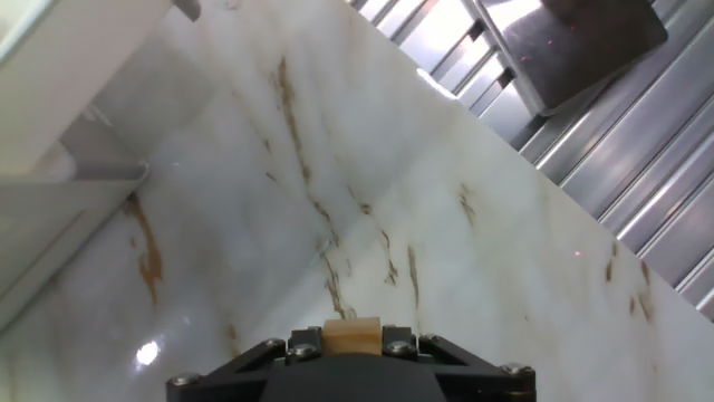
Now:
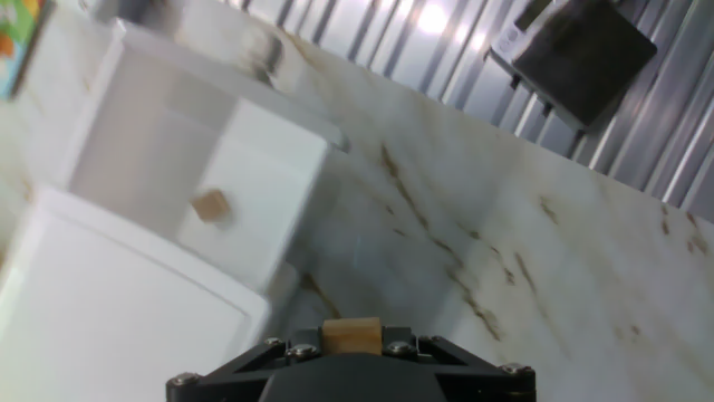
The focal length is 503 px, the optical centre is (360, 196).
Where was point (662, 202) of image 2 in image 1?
[615, 239]
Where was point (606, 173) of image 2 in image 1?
[557, 182]
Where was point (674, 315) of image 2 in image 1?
[584, 385]
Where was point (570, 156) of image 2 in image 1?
[518, 147]
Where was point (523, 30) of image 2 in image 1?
out of view
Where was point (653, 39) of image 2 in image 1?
[668, 25]
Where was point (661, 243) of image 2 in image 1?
[594, 290]
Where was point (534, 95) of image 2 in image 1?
[495, 54]
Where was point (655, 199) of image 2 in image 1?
[607, 231]
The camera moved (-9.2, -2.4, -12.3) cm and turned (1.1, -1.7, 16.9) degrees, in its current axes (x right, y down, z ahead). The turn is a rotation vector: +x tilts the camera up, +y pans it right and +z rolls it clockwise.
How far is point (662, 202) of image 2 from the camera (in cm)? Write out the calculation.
In image 1: (615, 239)
Lens distortion: small
Without the rotation = (615, 239) rotated by (-1.1, 1.7, -16.9) degrees = (637, 170)
Parallax in y = 170 − 202 = -32 px
Pixels from centre = 170 − 196 = -26 px
Depth = (focal length × move down − pixels from centre × move ahead) / parallax = (503 × (-2.4) − (-26) × (-12.3)) / (-32) = (-1207.2 − 319.8) / (-32) = -1527 / (-32) = 47.7 cm
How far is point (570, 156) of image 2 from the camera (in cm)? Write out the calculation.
In image 1: (518, 147)
Lens distortion: small
Without the rotation = (518, 147) rotated by (-1.1, 1.7, -16.9) degrees = (514, 110)
Parallax in x = 514 − 570 = -56 px
Pixels from centre = 514 − 360 = 154 px
Depth = (focal length × move right − pixels from centre × move ahead) / parallax = (503 × (-9.2) − 154 × (-12.3)) / (-56) = (-4627.6 − (-1894.2)) / (-56) = -2733.4 / (-56) = 48.8 cm
